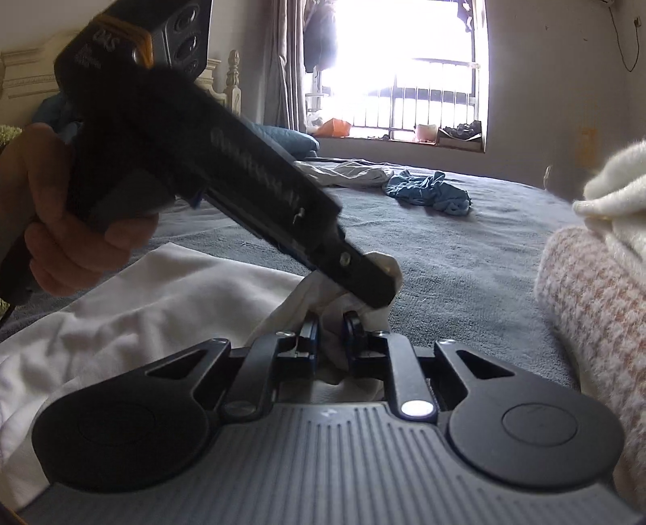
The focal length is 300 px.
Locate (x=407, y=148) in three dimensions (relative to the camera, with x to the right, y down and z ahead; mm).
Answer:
(583, -783, 2113)

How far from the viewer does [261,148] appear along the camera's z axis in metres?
0.078

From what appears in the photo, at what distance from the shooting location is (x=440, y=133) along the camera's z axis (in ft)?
6.931

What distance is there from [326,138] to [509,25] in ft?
5.888

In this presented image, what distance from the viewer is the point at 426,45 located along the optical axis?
2310 mm

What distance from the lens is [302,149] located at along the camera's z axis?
5.067ft

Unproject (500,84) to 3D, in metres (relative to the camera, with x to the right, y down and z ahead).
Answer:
(1.238, -1.227, 1.676)

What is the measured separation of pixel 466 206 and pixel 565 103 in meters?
1.928

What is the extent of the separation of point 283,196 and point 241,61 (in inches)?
94.41

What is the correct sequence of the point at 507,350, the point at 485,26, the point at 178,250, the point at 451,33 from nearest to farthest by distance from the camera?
the point at 507,350 < the point at 178,250 < the point at 485,26 < the point at 451,33

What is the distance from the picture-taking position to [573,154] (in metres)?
1.540

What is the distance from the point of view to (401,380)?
0.069 metres

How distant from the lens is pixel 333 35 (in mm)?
2228

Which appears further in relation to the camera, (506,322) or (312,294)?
(506,322)

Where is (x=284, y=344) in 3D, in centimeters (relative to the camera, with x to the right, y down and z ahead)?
(-1.5, 3.0, 9.7)

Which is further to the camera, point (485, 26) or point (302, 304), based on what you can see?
point (485, 26)

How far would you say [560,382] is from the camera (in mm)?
145

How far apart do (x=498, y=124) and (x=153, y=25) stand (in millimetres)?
2294

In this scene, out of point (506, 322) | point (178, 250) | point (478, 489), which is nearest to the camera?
point (478, 489)

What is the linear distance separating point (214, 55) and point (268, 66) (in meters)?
0.580

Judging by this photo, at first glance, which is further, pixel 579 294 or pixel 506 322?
pixel 506 322

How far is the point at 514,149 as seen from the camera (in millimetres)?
1772

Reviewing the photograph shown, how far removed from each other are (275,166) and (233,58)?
2.289 m
